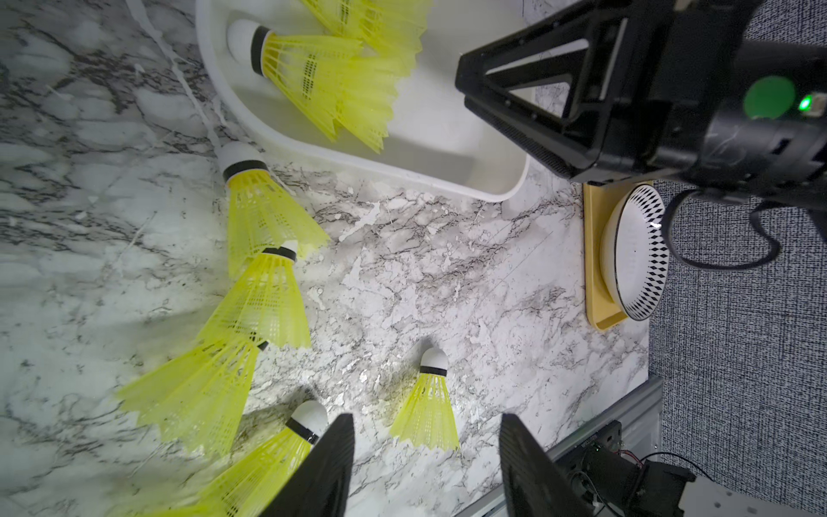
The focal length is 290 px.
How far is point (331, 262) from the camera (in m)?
0.24
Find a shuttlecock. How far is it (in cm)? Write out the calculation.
Position in the image: (268, 219)
Edges: (247, 144), (276, 247)
Size in the image = sqrt((276 - 247)**2 + (247 - 144)**2) = 107 px
True size ~ 6.4 cm
Distance from the camera = focal length * true size / size in the image = 290 * 6.4 / 107 = 17.3 cm
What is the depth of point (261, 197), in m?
0.18
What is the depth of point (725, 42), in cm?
9.5
